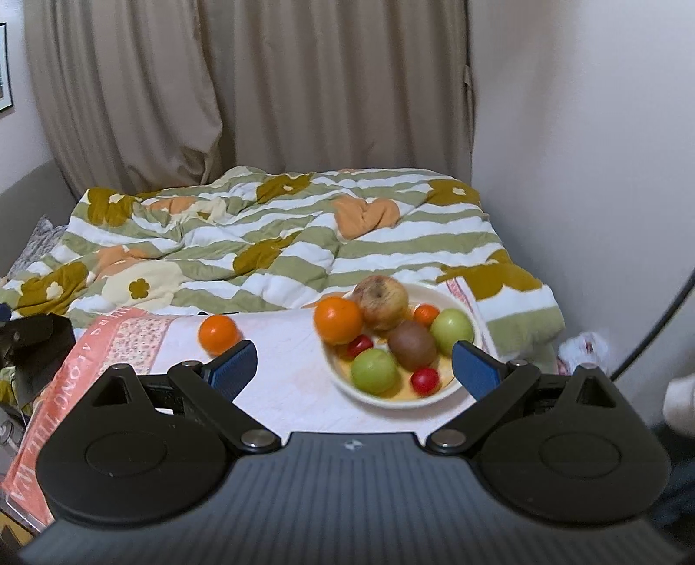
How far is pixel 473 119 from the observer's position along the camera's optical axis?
4.020 feet

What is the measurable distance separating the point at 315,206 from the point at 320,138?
0.497m

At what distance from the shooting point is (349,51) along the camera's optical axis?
3.750ft

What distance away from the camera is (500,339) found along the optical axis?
55.5cm

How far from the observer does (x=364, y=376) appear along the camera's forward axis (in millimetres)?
332

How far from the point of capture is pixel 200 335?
15.57 inches

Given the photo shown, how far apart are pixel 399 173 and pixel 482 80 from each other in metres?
0.534

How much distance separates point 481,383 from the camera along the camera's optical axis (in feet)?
0.346

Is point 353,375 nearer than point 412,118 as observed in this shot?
Yes

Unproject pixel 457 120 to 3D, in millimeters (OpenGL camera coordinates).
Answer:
(462, 646, -1273)

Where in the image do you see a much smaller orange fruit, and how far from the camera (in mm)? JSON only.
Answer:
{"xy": [426, 314], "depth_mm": 403}

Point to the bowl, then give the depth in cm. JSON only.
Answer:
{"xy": [452, 300], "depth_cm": 42.3}

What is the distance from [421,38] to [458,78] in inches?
9.48

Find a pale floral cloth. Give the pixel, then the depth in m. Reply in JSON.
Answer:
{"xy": [287, 383], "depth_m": 0.373}

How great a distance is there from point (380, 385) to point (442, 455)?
0.290 metres

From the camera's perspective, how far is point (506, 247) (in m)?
1.134

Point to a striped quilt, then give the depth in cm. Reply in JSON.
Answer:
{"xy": [278, 244], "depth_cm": 91.1}

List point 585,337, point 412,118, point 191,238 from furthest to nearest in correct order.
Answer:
1. point 412,118
2. point 191,238
3. point 585,337

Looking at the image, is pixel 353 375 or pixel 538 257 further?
pixel 538 257

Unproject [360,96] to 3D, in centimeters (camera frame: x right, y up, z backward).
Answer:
(3.7, 74.3, -128.1)

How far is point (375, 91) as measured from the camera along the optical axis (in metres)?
1.263
